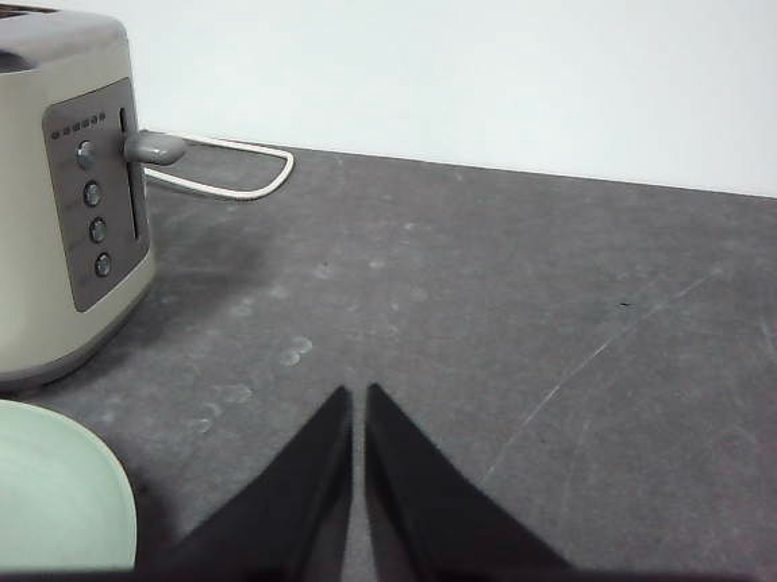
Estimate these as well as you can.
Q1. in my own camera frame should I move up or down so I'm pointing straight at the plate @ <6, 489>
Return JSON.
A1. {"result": "down"}

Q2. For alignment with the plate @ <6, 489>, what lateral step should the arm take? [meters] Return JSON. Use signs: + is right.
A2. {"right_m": -0.16}

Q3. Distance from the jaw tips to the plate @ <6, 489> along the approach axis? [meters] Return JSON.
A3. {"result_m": 0.11}

